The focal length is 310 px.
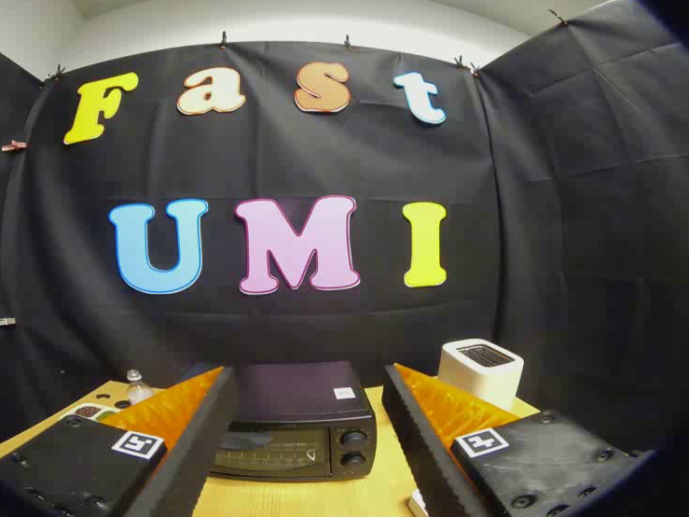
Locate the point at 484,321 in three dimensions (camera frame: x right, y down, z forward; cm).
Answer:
(53.5, 27.5, 105.6)

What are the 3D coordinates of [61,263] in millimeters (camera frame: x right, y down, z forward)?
(-893, 33, 660)

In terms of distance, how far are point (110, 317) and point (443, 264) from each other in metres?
1.10

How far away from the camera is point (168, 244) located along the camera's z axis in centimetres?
79.6

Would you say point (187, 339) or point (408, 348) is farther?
point (408, 348)

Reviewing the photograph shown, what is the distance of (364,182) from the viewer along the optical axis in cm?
94.6

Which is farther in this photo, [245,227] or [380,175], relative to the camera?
[380,175]

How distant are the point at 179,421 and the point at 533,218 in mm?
1208

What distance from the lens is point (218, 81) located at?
82.4 centimetres

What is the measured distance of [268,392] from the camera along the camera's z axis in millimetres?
440

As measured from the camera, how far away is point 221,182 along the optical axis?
2.747 feet

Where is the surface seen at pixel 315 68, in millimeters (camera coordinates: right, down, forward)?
(-83, -797, 915)

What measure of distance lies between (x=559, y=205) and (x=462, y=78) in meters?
0.75

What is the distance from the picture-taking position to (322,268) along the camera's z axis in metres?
0.91

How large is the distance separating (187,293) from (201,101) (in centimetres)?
72.7

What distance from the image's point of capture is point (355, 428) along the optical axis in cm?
35.5

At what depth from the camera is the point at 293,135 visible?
0.89 m

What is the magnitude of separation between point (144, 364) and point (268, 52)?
4.308ft

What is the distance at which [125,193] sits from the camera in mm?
752

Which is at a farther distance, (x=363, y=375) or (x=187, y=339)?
(x=363, y=375)

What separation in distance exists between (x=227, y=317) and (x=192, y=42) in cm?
124.6
